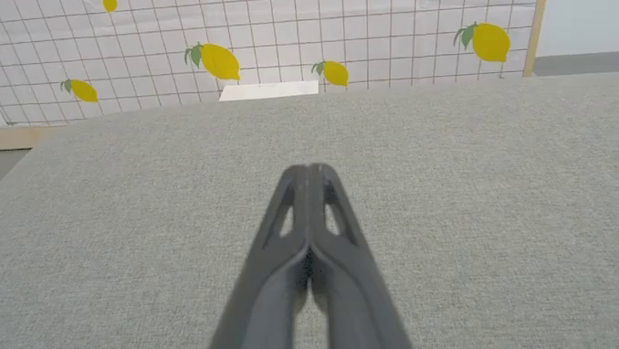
Question: When you look at this picture and think about how far things are from the camera, which would you say is nearer, the point at (520, 264) or the point at (614, 51)?
Answer: the point at (520, 264)

Question: When you look at this picture and think about how far things are from the camera, which would you say is nearer, the point at (442, 150) or the point at (613, 290)?
Answer: the point at (613, 290)

Question: When you look at this picture and think about how far things are from the camera, which would you say is nearer, the point at (479, 206) or the point at (49, 156)?
Answer: the point at (479, 206)

Question: Depth reading at the point at (96, 301)?
Answer: 11.0 in

Question: For the log: distance between the point at (442, 150) and the point at (479, 206)?
Answer: 2.8 in

